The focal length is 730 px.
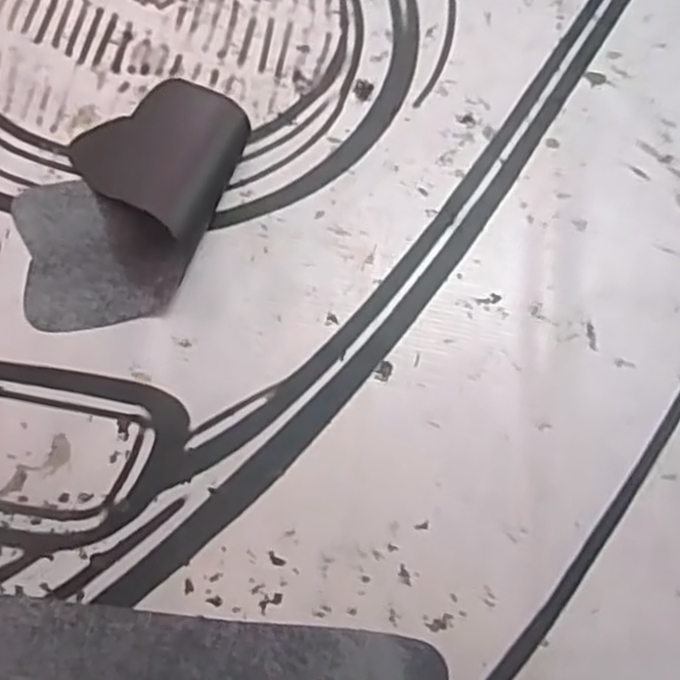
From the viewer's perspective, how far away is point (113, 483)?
1.147ft

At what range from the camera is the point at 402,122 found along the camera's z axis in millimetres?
493

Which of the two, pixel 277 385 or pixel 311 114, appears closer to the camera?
pixel 277 385

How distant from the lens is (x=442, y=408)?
15.95 inches

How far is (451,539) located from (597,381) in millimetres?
128

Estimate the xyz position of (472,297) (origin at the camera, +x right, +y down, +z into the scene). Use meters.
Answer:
(0.073, -0.023, 0.441)

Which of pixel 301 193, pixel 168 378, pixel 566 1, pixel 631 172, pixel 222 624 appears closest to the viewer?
pixel 222 624

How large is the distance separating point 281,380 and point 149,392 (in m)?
0.071

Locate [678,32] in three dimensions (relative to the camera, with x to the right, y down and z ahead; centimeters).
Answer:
(23.4, -21.5, 57.4)

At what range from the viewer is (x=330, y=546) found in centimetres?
35.7

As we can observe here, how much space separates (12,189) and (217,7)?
199 millimetres

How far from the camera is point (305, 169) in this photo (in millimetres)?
461

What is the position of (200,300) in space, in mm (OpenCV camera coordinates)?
(-79, -21, 403)

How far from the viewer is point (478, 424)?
405 millimetres

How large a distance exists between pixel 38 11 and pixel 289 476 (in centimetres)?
35.5

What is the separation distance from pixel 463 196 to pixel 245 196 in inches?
5.32

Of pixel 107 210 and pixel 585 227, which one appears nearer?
pixel 107 210

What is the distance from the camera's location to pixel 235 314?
0.403 m

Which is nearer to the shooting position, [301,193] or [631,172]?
[301,193]

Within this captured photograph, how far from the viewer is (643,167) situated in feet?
1.664

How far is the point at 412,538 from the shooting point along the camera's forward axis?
14.45 inches

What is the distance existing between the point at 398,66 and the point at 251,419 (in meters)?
0.275

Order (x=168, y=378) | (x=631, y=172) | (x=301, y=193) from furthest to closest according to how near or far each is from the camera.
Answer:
(x=631, y=172)
(x=301, y=193)
(x=168, y=378)
